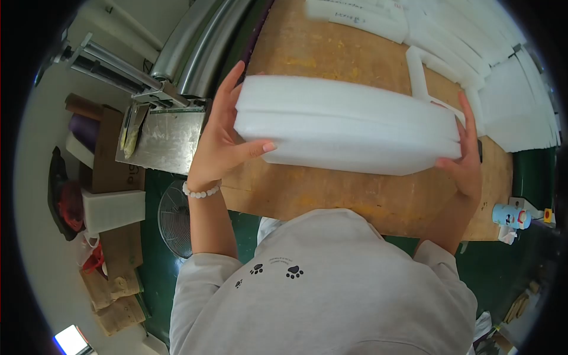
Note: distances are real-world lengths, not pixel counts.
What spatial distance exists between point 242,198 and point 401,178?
0.366 m

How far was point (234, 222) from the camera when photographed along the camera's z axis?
107.5 centimetres

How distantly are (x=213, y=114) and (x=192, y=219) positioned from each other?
168 mm

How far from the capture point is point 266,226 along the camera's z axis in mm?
480

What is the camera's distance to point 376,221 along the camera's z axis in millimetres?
378

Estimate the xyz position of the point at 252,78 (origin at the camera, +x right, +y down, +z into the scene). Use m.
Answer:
(-0.045, -0.130, 0.183)

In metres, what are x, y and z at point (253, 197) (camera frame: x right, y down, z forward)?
(-0.079, 0.019, 0.387)

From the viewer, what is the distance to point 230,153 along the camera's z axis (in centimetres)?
20.5

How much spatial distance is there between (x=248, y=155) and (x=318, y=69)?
1.048 ft

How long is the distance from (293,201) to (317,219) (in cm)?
7.2

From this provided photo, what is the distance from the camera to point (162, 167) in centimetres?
29.7

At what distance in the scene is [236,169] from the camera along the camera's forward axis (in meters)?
0.390

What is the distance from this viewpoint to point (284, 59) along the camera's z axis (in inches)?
14.59

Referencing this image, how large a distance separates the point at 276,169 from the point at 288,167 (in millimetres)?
25

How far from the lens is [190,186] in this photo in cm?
22.6

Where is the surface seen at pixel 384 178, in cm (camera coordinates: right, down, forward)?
(21.0, -2.4, 36.6)

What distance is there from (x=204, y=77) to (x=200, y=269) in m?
0.387

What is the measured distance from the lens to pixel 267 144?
206 millimetres
